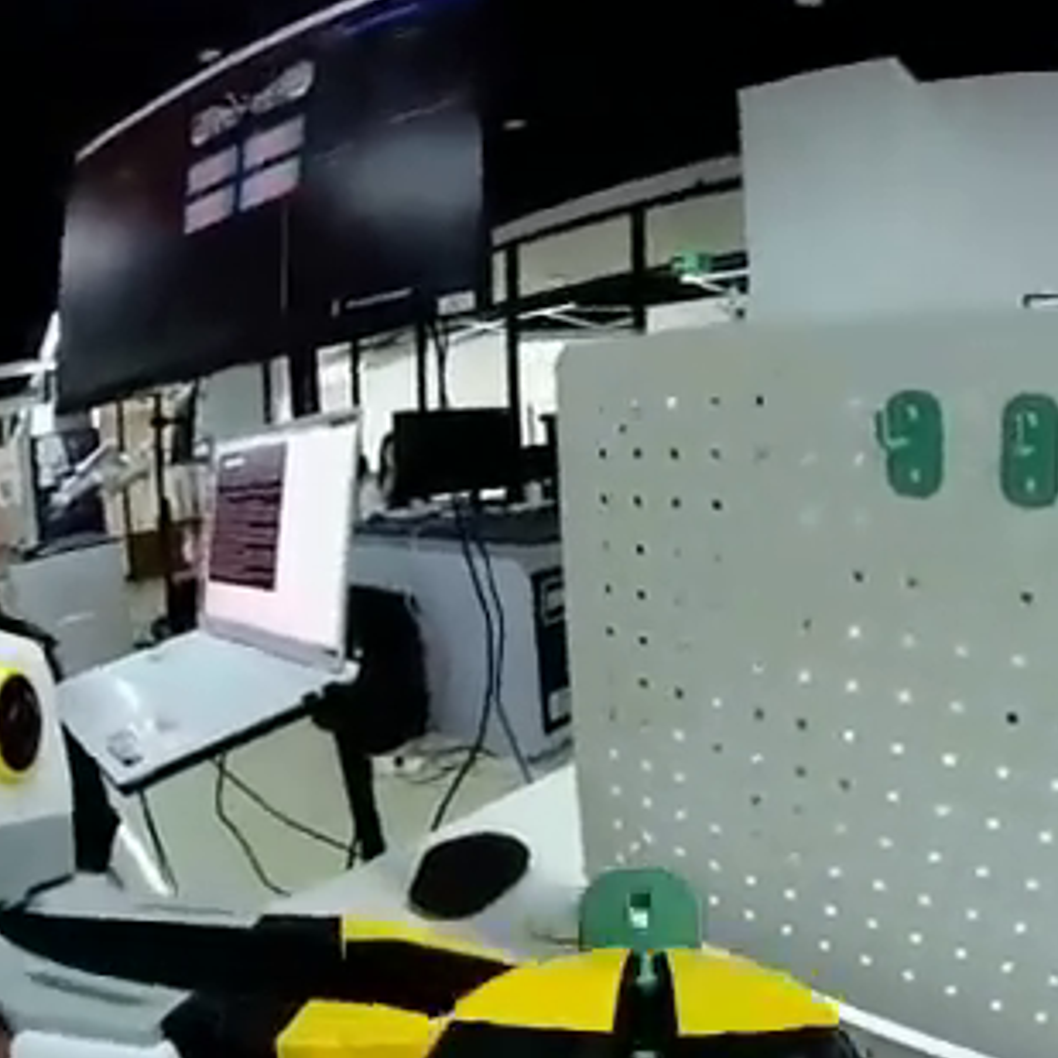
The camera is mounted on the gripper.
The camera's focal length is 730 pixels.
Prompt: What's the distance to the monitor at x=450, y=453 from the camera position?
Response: That's 293.1 centimetres.

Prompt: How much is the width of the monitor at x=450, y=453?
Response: The monitor at x=450, y=453: about 36.6 centimetres.

